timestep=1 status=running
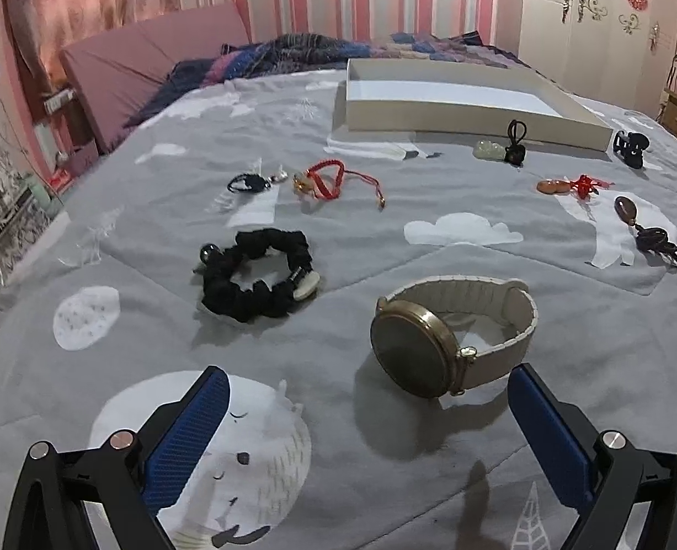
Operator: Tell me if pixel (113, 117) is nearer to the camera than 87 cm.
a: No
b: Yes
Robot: a
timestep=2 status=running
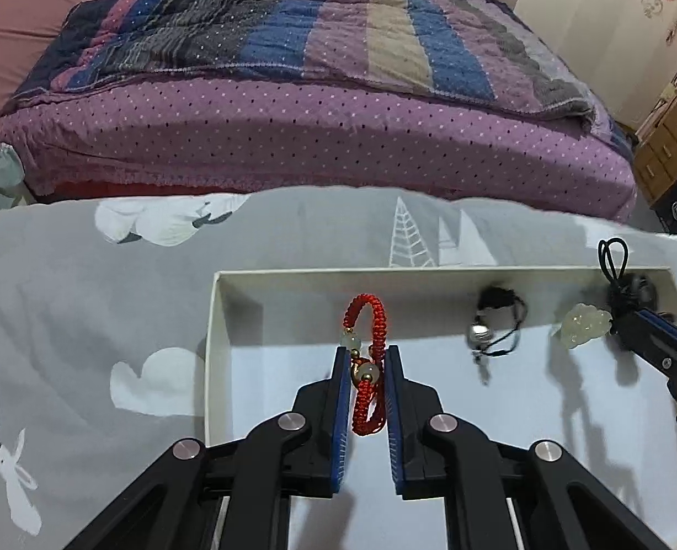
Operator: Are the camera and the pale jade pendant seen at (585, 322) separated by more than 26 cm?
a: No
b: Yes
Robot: a
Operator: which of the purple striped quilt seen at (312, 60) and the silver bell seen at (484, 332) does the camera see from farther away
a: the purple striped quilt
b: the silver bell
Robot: a
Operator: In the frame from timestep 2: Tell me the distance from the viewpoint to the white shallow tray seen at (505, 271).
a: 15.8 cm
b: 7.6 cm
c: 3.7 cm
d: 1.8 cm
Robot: a
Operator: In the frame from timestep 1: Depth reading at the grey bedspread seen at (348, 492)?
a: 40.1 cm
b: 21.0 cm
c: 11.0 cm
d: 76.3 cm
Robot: c
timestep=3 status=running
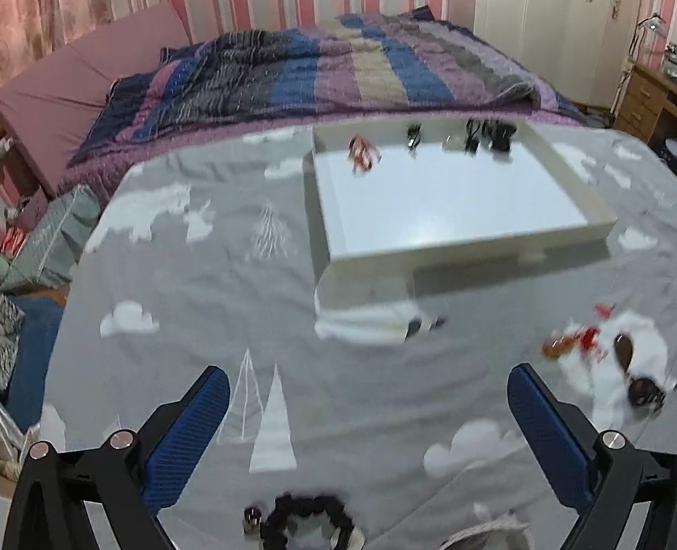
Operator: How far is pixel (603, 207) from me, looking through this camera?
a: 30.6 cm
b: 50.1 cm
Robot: a
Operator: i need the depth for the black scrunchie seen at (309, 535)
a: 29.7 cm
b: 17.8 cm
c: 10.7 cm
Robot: b
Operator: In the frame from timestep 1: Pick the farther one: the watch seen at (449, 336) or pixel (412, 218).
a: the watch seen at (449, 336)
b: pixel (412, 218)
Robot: b
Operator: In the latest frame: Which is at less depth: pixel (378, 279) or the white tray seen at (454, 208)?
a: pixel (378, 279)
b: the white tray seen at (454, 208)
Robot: a
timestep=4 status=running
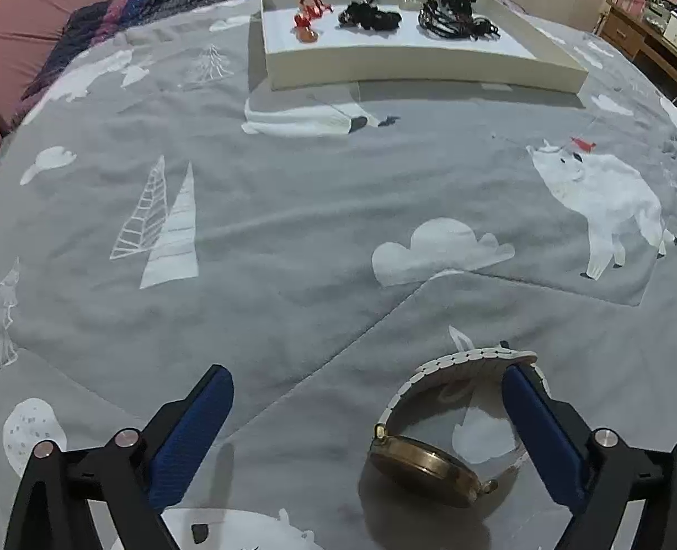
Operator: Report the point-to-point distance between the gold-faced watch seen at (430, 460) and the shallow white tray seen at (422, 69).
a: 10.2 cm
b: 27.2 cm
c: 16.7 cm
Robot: b
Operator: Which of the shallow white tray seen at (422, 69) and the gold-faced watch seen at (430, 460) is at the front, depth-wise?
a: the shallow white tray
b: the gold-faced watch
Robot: b
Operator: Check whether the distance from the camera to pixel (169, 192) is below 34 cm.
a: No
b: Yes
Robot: b
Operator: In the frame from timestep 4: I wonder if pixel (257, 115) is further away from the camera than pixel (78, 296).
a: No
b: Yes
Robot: b
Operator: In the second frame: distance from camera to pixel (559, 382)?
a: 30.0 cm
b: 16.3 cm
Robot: b
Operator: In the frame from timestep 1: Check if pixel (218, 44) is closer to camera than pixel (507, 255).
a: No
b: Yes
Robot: a
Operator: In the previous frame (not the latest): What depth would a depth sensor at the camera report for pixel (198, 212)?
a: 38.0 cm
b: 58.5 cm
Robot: a
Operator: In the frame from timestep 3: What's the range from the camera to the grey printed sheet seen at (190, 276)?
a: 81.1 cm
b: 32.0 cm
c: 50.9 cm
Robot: b
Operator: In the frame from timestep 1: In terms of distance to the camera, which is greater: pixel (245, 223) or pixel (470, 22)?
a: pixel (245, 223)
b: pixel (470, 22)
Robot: b
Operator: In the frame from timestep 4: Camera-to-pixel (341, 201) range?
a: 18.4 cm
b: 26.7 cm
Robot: a
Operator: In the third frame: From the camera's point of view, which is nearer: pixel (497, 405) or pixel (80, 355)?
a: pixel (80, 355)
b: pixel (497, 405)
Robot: b
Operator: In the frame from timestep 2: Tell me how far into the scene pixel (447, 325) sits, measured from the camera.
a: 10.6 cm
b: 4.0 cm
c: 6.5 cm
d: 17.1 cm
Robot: d
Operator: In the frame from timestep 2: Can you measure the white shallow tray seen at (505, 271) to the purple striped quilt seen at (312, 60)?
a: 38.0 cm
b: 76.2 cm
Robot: b
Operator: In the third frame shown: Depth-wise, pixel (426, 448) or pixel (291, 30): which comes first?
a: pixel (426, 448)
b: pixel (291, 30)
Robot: a
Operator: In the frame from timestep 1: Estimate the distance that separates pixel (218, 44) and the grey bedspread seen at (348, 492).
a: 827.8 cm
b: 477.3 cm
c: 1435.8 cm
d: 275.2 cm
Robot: d
